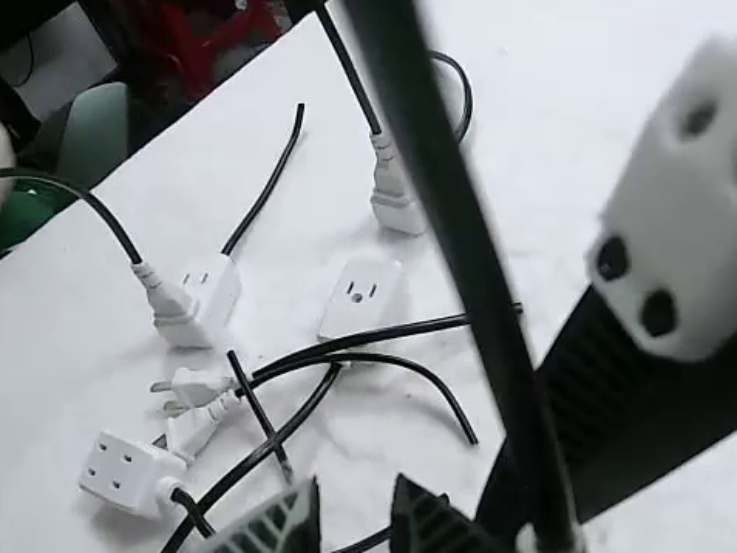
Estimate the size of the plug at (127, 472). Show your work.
Real span ~ 3.7 cm
Edges: (89, 453), (169, 493)
Apparent span = sqrt((169 - 89)**2 + (493 - 453)**2) = 89 px
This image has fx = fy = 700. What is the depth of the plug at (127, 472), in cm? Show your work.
Depth = focal length * real span / apparent span = 700 * 3.7 / 89 = 29.1 cm
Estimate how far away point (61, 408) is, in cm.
32.4
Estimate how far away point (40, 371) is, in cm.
33.9
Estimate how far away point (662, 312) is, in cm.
6.7
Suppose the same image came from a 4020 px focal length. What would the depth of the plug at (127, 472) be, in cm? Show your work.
Depth = focal length * real span / apparent span = 4020 * 3.7 / 89 = 167.1 cm
